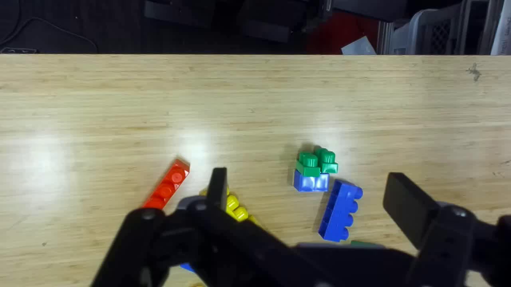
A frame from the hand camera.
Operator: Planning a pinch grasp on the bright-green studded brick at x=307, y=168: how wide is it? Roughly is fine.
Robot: It's about 0.04 metres across.
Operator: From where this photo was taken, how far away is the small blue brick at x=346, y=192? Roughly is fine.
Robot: Somewhere near 0.60 metres.
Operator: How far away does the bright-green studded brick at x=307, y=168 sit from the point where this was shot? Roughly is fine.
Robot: 0.54 metres, roughly.
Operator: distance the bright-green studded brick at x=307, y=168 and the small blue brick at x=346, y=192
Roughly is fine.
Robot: 0.12 metres or so.
